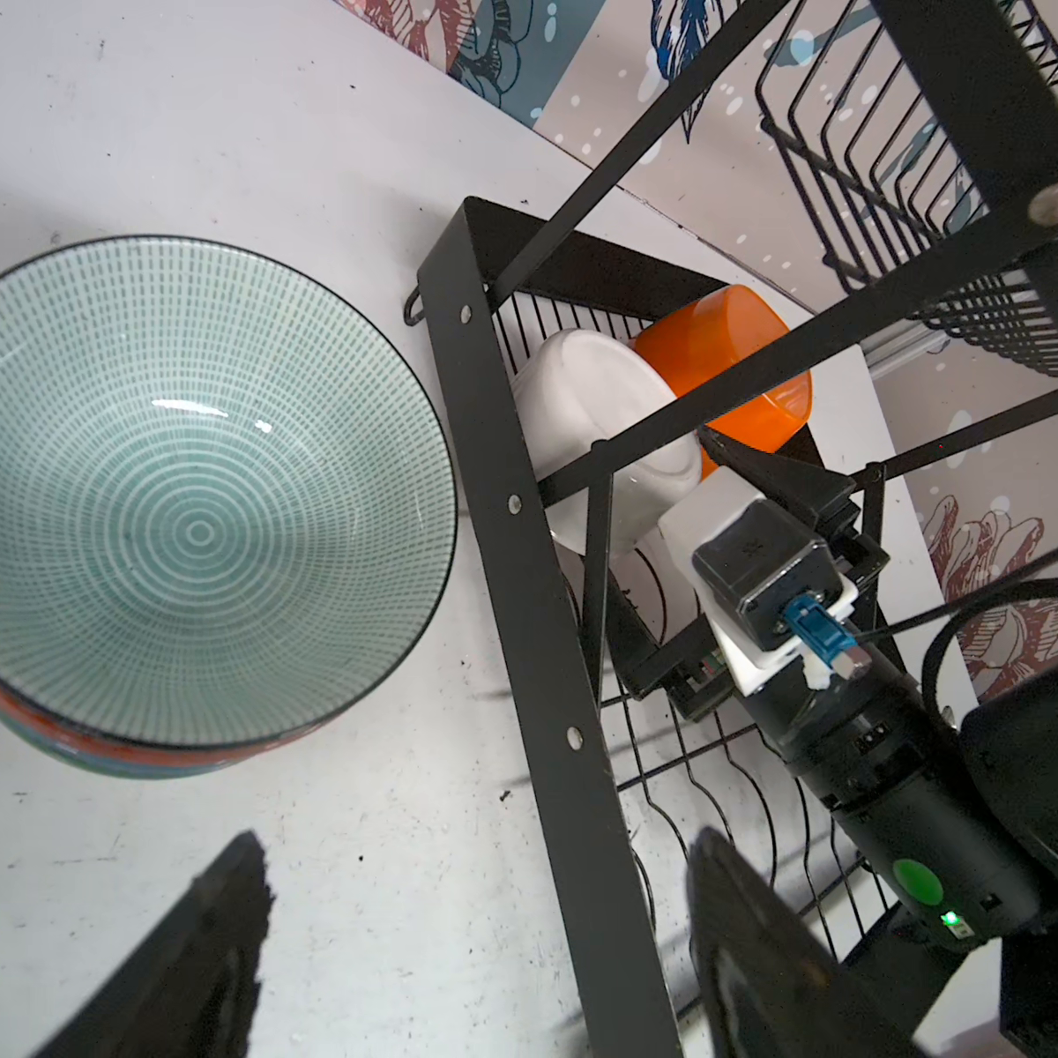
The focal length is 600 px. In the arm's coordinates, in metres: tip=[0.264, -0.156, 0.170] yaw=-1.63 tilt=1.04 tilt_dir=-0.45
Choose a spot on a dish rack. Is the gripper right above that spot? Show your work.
Dish rack: pixel (515, 567)
Going straight down, the gripper lands at: (227, 844)
Offset right in the image ≈ 0.096 m
Offset up in the image ≈ 0.103 m
Image right, in the arm's axes = (cos(yaw), sin(yaw)) = (cos(-1.63), sin(-1.63)) = (-0.059, -0.998)
Image up, in the arm's axes = (-sin(yaw), cos(yaw)) = (0.998, -0.059)
Move = offset right · image right + offset up · image up = 0.096 · (-0.059, -0.998) + 0.103 · (0.998, -0.059) = (0.097, -0.102) m
Target = tip + move = (0.264, -0.156) + (0.097, -0.102) = (0.361, -0.258) m
Distance to move = √(0.097² + (-0.102)²) = 0.141 m
Lined up (within 0.02 m)? 0.141 ≥ 0.02, so no
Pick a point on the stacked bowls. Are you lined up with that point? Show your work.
Stacked bowls: pixel (171, 495)
Going straight down, the gripper lands at: (227, 844)
Offset right in the image ≈ -0.047 m
Offset up in the image ≈ 0.083 m
Image right, in the arm's axes = (cos(yaw), sin(yaw)) = (cos(-1.63), sin(-1.63)) = (-0.059, -0.998)
Image up, in the arm's axes = (-sin(yaw), cos(yaw)) = (0.998, -0.059)
Move = offset right · image right + offset up · image up = -0.047 · (-0.059, -0.998) + 0.083 · (0.998, -0.059) = (0.086, 0.042) m
Target = tip + move = (0.264, -0.156) + (0.086, 0.042) = (0.350, -0.114) m
Distance to move = √(0.086² + 0.042²) = 0.096 m
Lined up (within 0.02 m)? 0.096 ≥ 0.02, so no
